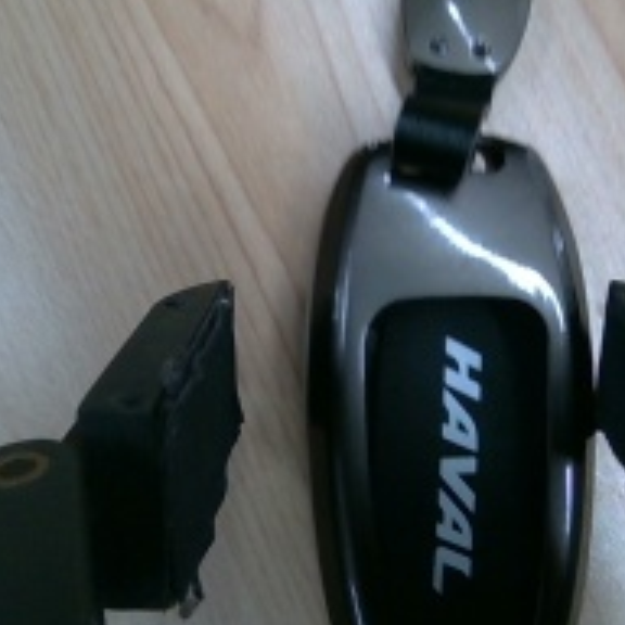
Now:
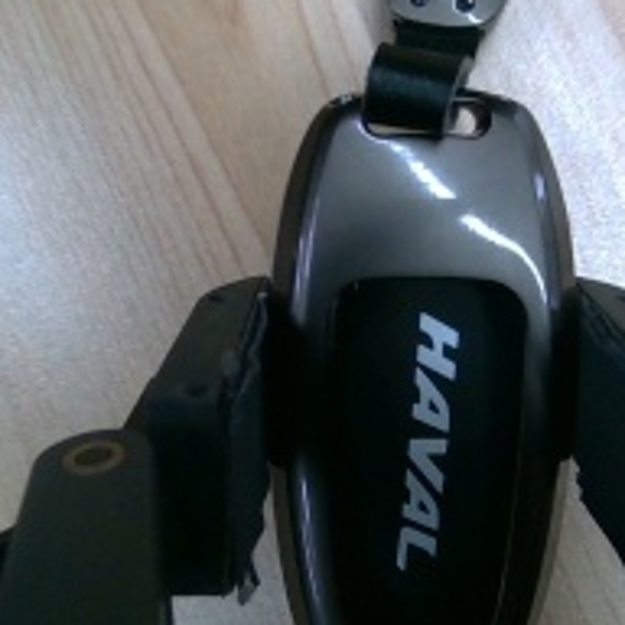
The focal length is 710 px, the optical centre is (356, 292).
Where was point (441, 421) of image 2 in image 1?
[469, 440]
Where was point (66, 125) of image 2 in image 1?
[81, 143]
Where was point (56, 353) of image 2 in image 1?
[63, 376]
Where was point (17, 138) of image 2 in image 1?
[28, 155]
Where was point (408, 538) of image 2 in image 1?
[443, 558]
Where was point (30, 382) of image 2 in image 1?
[33, 408]
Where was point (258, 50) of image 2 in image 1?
[279, 74]
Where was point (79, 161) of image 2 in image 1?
[94, 178]
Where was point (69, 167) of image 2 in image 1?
[83, 185]
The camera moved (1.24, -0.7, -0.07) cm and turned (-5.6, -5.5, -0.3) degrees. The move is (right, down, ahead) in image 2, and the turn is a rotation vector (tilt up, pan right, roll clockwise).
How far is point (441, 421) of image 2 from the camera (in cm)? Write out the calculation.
Same point in image 1: (469, 440)
Lens distortion: small
With the camera's turn undone = (469, 440) rotated by (5.6, 5.5, 0.3) degrees = (537, 372)
Shift in x = 537 - 441 = 96 px
Pixels from centre = 537 - 356 = 181 px
Depth = (focal length * move right - pixels from centre * move ahead) / shift = (710 * 1.24 - 181 * (-0.07)) / 96 = (880.4 - (-12.67)) / 96 = 893.07 / 96 = 9.3 cm
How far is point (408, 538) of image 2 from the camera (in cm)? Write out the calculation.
Same point in image 1: (443, 558)
Lens distortion: small
With the camera's turn undone = (443, 558) rotated by (5.6, 5.5, 0.3) degrees = (508, 486)
Shift in x = 508 - 408 = 100 px
Pixels from centre = 508 - 356 = 152 px
Depth = (focal length * move right - pixels from centre * move ahead) / shift = (710 * 1.24 - 152 * (-0.07)) / 100 = (880.4 - (-10.64)) / 100 = 891.04 / 100 = 8.9 cm
